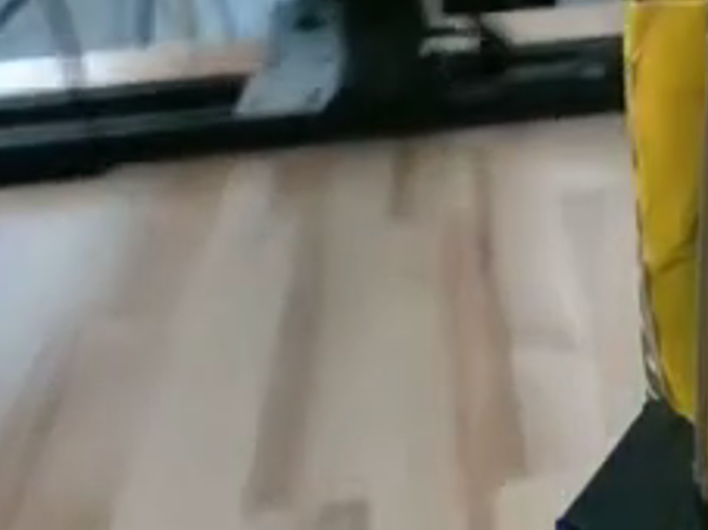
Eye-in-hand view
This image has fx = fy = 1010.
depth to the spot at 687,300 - 3.8 in
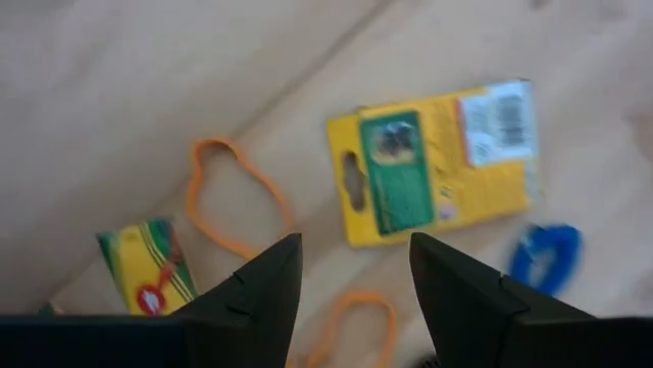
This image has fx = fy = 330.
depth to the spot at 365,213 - 6.8 in
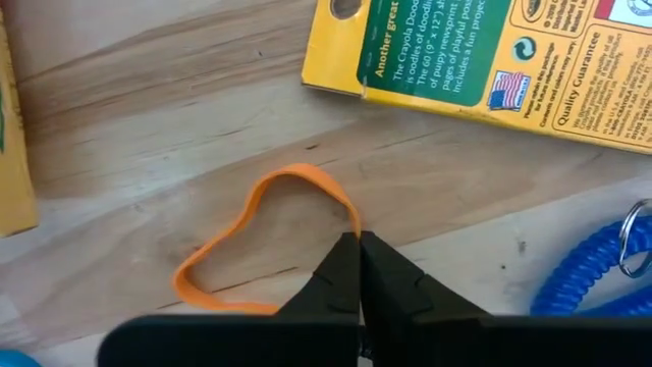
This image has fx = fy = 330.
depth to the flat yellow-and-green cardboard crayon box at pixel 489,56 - 3.2 in
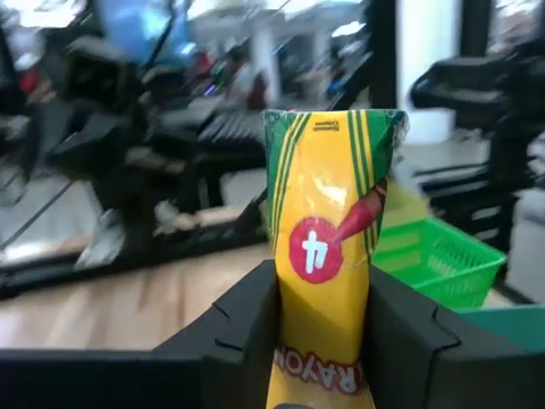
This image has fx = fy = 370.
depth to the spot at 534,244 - 77.6 in
